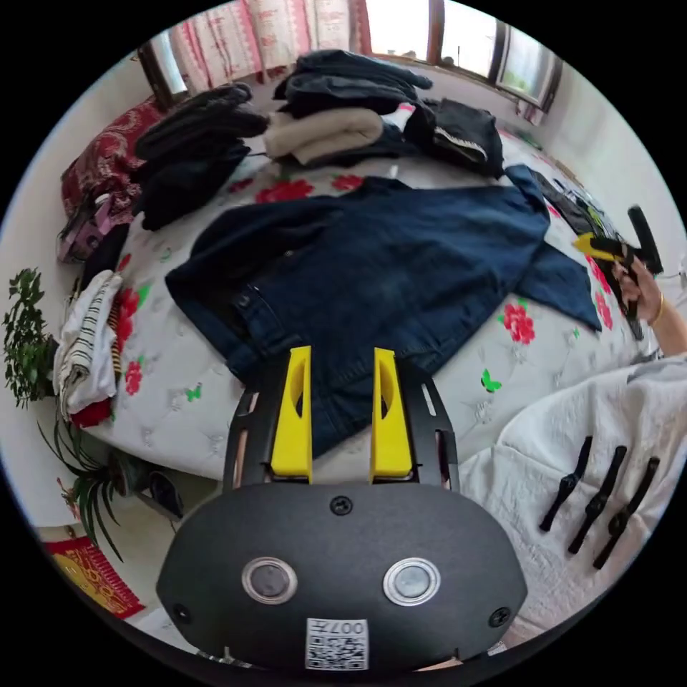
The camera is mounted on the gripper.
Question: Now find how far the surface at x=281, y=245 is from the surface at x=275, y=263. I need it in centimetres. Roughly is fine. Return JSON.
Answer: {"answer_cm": 3}

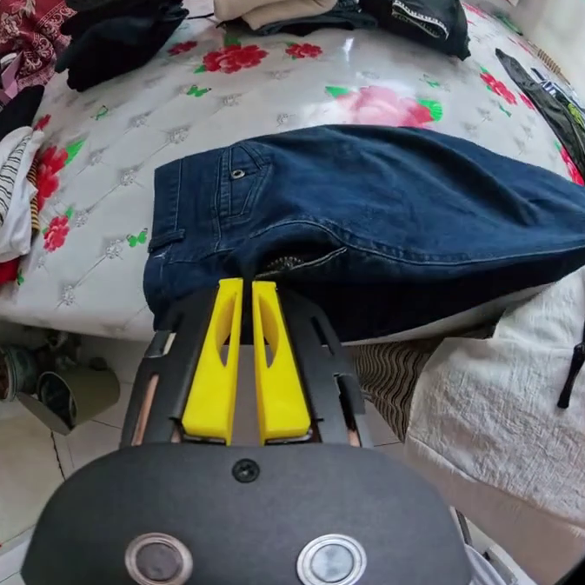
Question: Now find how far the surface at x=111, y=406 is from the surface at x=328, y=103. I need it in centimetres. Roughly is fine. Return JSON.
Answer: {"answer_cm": 152}

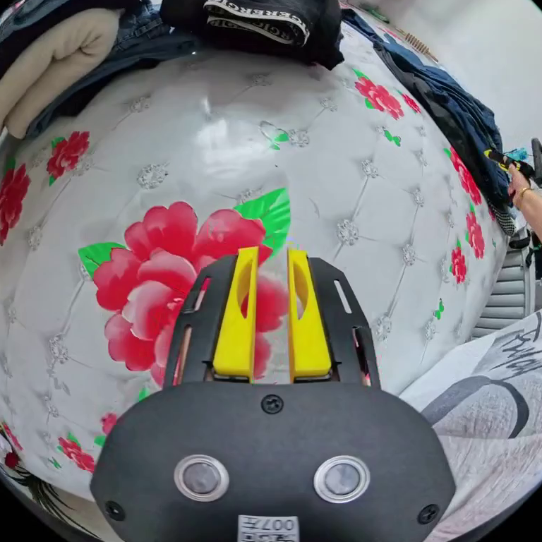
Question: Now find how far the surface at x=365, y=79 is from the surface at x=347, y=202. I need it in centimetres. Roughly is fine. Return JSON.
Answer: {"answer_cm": 39}

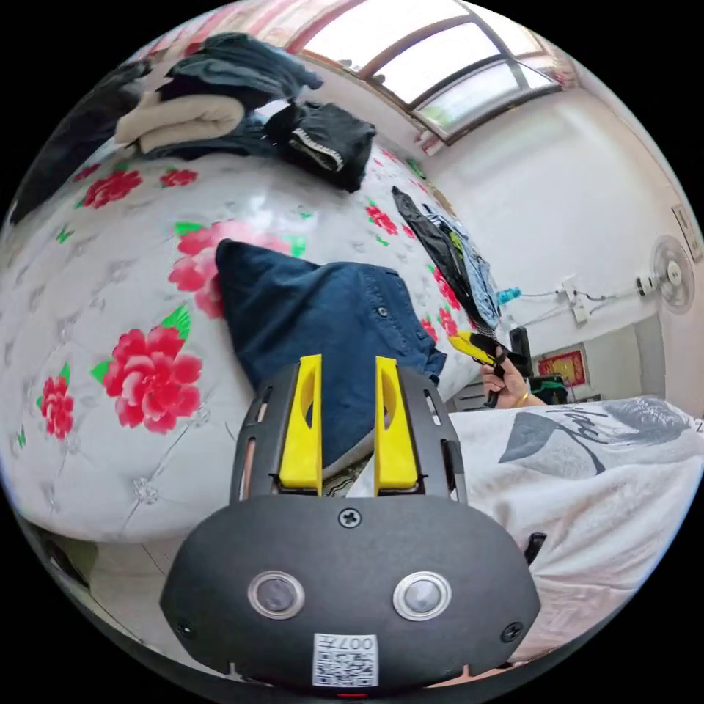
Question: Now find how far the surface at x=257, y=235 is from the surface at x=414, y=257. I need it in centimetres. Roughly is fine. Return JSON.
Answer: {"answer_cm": 54}

